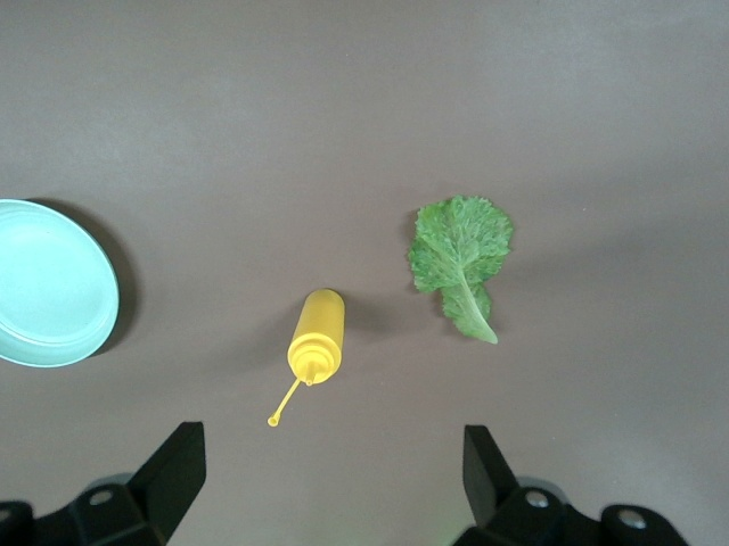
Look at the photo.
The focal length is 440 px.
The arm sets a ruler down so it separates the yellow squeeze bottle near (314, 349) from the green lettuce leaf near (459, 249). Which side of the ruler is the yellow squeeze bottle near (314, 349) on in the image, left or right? Left
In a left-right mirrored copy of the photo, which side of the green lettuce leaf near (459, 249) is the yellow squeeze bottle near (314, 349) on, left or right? Right
